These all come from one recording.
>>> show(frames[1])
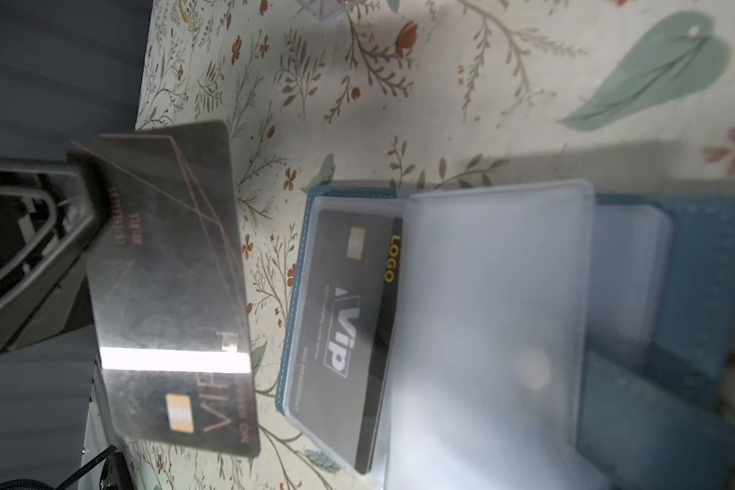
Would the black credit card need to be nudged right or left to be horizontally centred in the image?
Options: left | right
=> right
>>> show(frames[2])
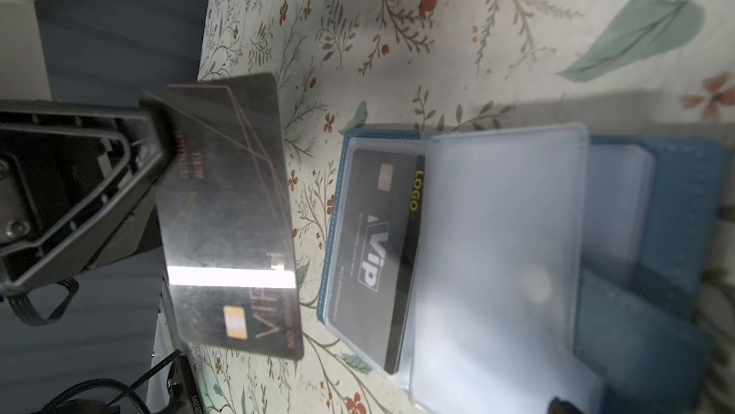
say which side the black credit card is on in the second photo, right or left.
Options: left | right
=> left
